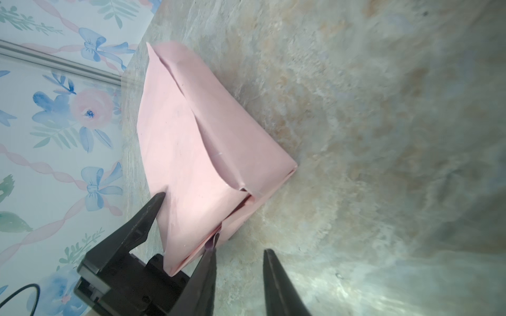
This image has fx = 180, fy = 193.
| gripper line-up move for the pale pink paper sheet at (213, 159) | 0.7 inches to the left, 1.2 inches up. |
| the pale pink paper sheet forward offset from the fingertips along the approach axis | 1.9 inches. |
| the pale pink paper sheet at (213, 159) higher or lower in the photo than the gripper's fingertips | Higher. |
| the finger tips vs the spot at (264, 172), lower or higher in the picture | Lower. |
